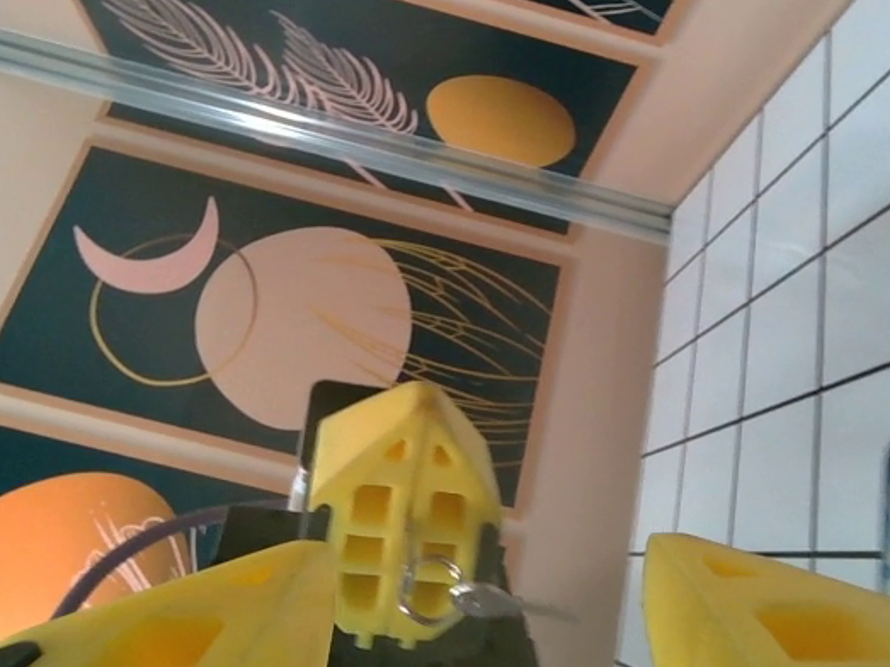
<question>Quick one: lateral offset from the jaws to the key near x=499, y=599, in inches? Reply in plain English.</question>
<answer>About 0.2 in right.</answer>
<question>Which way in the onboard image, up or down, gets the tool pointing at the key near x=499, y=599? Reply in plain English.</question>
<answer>That's a move down.</answer>
